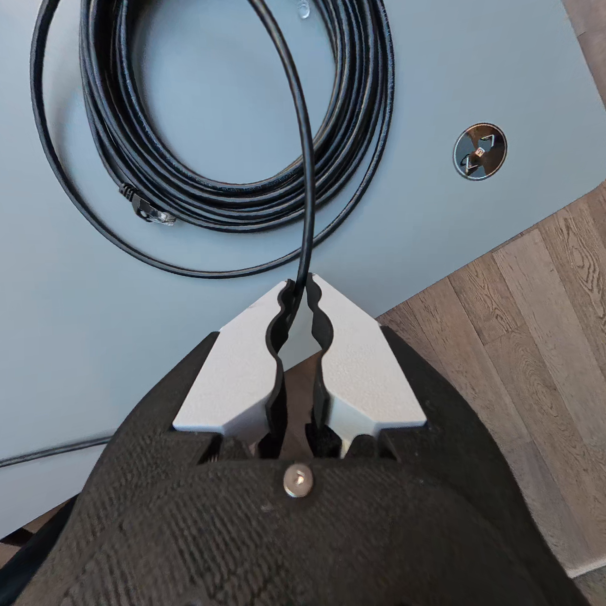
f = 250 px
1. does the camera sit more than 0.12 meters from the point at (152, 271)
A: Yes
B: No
A
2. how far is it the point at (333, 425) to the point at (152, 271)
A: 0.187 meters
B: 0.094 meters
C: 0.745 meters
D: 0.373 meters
A
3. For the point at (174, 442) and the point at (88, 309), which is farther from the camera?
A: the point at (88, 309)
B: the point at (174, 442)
A
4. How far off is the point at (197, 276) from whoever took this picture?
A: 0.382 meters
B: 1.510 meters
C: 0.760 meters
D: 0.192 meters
D
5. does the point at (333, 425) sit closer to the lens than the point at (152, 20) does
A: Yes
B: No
A
